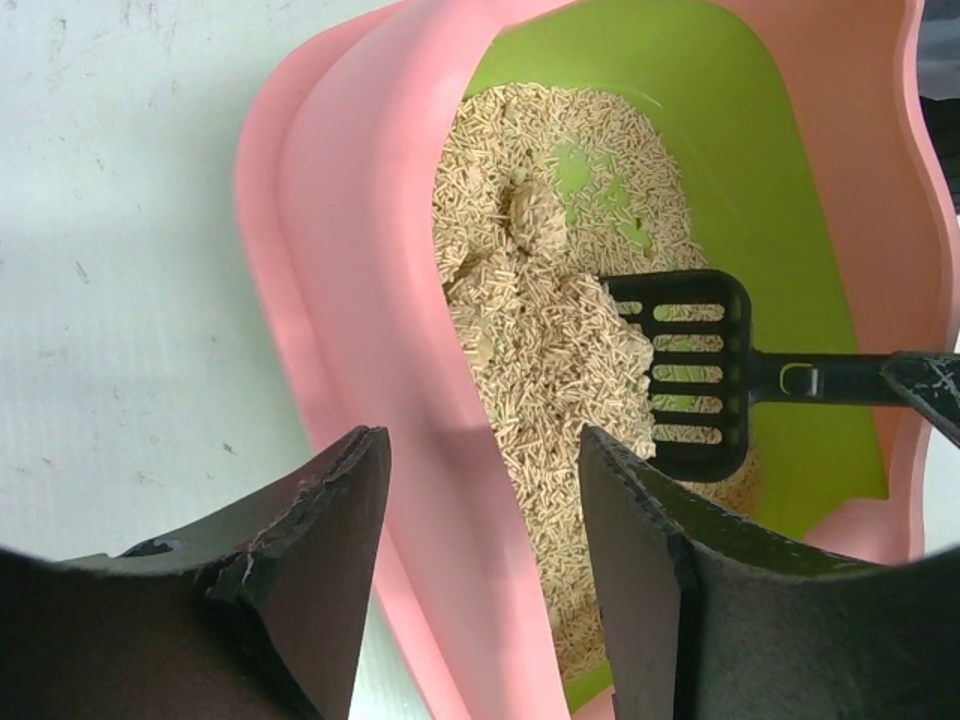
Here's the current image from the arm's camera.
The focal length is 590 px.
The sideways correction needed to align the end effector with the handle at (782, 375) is 13.5 cm to the right.
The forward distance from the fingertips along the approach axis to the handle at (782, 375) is 8.6 cm.
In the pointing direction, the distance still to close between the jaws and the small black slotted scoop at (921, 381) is 6.5 cm.
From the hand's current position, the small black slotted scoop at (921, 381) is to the right.
